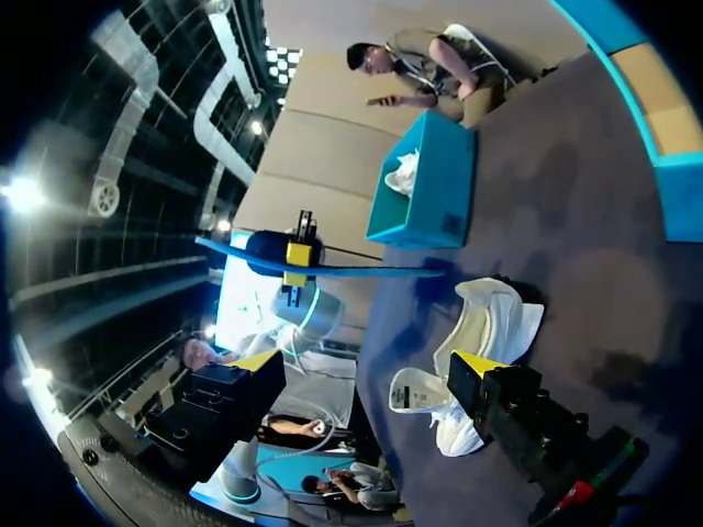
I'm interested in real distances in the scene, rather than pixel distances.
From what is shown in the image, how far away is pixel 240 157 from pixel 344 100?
161.94 inches

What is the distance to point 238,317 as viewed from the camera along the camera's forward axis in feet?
5.726

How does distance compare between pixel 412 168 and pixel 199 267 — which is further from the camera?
pixel 199 267

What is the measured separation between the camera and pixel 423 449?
1.281 feet

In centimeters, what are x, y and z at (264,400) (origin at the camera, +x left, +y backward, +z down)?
(4.6, -8.4, 5.8)

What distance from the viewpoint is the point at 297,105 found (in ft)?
6.561

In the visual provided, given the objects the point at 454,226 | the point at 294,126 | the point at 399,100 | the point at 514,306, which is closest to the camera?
the point at 514,306

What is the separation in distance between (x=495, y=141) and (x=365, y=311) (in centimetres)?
195.3

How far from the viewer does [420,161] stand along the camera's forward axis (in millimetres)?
429

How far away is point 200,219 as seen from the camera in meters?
4.414

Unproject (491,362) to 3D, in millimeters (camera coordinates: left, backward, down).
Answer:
(-54, -85, 41)

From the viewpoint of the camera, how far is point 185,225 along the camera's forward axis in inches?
155.37

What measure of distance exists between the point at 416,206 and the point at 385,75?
2506 millimetres

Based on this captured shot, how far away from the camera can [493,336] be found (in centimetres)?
23.6

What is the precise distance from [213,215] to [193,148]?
192.3cm

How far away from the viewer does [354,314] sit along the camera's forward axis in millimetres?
2170

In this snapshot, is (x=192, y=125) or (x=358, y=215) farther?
(x=192, y=125)

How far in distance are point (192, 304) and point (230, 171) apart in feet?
11.719

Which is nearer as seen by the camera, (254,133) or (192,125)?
(192,125)

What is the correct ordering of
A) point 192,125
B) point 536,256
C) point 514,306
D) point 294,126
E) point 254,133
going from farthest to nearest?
point 254,133 > point 192,125 > point 294,126 > point 536,256 > point 514,306

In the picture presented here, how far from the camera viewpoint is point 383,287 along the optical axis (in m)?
0.942

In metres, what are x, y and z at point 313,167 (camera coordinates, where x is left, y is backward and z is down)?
(0.551, -2.160, -1.049)

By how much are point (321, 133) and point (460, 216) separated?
2252 millimetres
